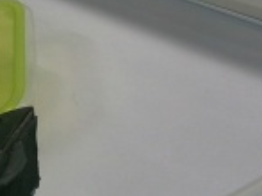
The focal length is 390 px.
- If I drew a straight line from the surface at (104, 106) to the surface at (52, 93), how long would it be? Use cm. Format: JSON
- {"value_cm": 4.0}
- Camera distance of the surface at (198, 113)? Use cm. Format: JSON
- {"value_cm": 24.4}
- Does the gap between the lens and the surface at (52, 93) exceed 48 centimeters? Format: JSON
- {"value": false}
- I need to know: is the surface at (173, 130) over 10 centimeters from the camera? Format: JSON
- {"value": true}
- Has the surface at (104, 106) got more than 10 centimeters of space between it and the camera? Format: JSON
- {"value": true}
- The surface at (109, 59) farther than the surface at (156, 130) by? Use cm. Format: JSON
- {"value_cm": 4.5}
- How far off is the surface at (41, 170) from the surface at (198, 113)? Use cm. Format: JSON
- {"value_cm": 10.3}
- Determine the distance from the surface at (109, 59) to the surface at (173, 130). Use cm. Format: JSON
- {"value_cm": 7.9}
